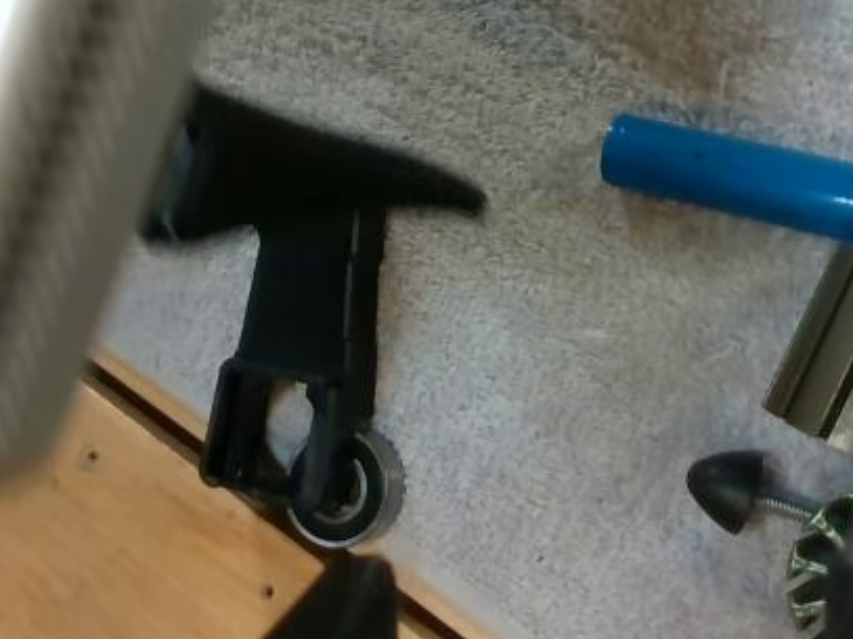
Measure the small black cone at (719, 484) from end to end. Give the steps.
Physical size ≈ 1.6 cm
Edge pixels: (687, 475), (755, 495)
Size in pixels = √((755 − 687)² + (495 − 475)²) = 71 px
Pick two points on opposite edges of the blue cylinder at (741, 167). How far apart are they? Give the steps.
Physical size ≈ 1.7 cm
Edge pixels: (732, 212), (748, 141)
Size in pixels = √((748 − 732)² + (212 − 141)²) = 73 px
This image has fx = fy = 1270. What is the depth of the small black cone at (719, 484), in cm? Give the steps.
Depth = focal length × physical size / size in pixels = 1270 × 1.6 / 71 = 28.6 cm
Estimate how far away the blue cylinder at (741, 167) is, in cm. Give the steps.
Depth = focal length × physical size / size in pixels = 1270 × 1.7 / 73 = 29.6 cm
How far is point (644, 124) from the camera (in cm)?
30.8
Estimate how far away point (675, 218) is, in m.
0.315
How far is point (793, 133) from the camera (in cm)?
30.7
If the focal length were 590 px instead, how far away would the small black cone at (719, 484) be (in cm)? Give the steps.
Depth = focal length × physical size / size in pixels = 590 × 1.6 / 71 = 13.3 cm
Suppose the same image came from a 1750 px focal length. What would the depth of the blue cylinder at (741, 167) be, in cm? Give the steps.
Depth = focal length × physical size / size in pixels = 1750 × 1.7 / 73 = 40.8 cm
